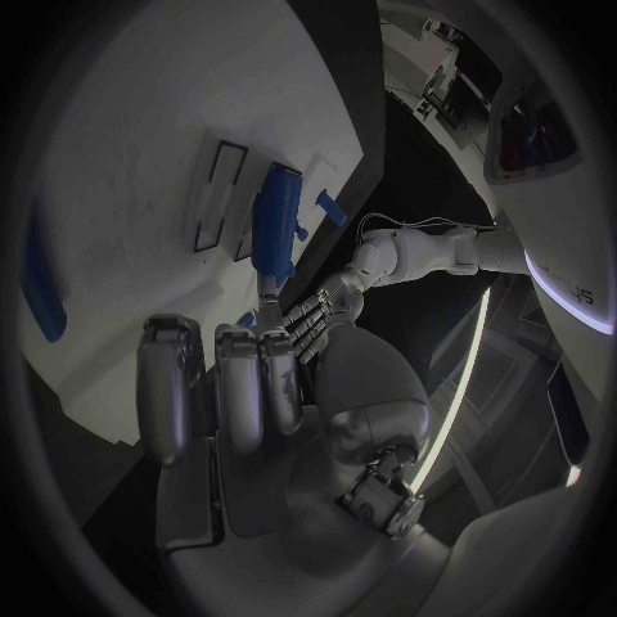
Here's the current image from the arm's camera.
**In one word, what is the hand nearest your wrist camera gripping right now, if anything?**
Nothing

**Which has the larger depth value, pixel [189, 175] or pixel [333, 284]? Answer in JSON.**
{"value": "pixel [333, 284]"}

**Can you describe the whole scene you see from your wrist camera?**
A metallic robot hand fills the foreground, with a second robotic arm and hand reaching in from the right. Beyond them is a pale work surface with several blue objects and some flat pieces with dark rectangular outlines. The right side shows a white robot body with a glowing light strip, and the floor and some equipment are in the background.

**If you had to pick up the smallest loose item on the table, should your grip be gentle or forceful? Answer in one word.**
Gentle

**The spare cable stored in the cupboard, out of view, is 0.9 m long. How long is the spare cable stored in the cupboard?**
The spare cable is 0.9 m long.

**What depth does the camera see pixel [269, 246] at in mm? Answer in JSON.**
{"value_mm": 117}

